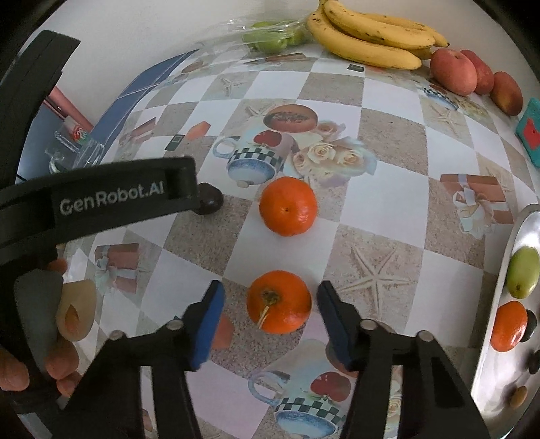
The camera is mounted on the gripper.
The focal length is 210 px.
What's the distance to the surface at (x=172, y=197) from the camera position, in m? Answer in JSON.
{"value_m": 0.068}
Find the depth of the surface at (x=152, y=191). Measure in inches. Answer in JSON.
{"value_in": 2.4}
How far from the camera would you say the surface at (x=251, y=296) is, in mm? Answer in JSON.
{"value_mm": 110}
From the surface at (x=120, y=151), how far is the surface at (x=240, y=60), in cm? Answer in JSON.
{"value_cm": 24.6}
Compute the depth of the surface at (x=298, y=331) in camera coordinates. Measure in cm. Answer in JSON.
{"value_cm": 12.3}
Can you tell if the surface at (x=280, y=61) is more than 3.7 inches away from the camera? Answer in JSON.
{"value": true}
